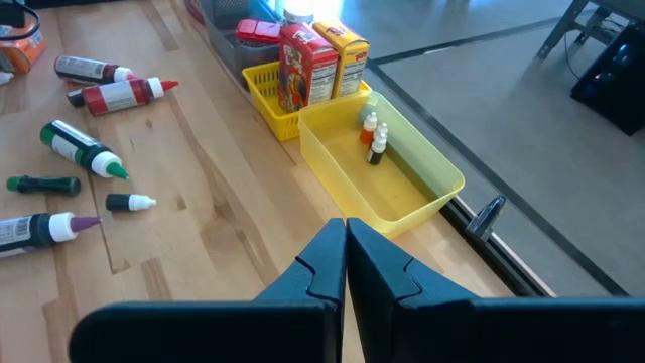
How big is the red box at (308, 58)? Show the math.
Actual span ≈ 9.5 cm
Edge pixels: (307, 104), (309, 26)
Apparent span = sqrt((309 - 307)^2 + (104 - 26)^2) = 78 px
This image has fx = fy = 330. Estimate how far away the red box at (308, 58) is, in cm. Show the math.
Depth = focal length * actual span / apparent span = 330 * 9.5 / 78 = 40.2 cm
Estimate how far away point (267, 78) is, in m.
0.475
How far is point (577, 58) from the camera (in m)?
2.506
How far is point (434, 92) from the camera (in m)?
2.035
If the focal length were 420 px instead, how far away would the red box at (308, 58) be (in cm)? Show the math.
Depth = focal length * actual span / apparent span = 420 * 9.5 / 78 = 51.2 cm
